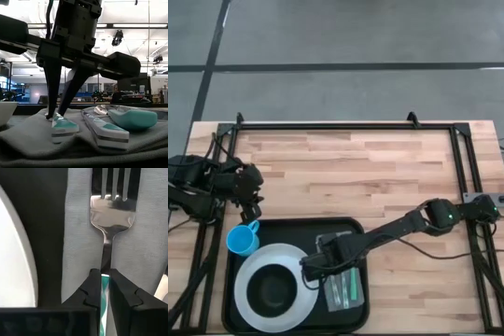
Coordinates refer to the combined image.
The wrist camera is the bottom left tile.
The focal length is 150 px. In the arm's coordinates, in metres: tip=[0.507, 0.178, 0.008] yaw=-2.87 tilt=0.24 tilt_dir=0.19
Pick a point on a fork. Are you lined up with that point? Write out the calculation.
Fork: pixel (113, 214)
Going straight down, the gripper lands at: (108, 277)
Gap right in the picture ≈ 0.001 m
Gap up in the picture ≈ 0.044 m
Picture right, in the arm's axes = (cos(yaw), sin(yaw)) = (cos(-2.87), sin(-2.87)) = (-0.963, -0.268)
Picture up, in the arm's axes = (-sin(yaw), cos(yaw)) = (0.268, -0.963)
Move = gap right * picture right + gap up * picture up = 0.001 * (-0.963, -0.268) + 0.044 * (0.268, -0.963) = (0.011, -0.043) m
Goal = tip + move = (0.507, 0.178) + (0.011, -0.043) = (0.518, 0.135) m
Distance to move = sqrt(0.011^2 + (-0.043)^2) = 0.044 m
Lined up (within 0.02 m)? 0.044 >= 0.02, so no
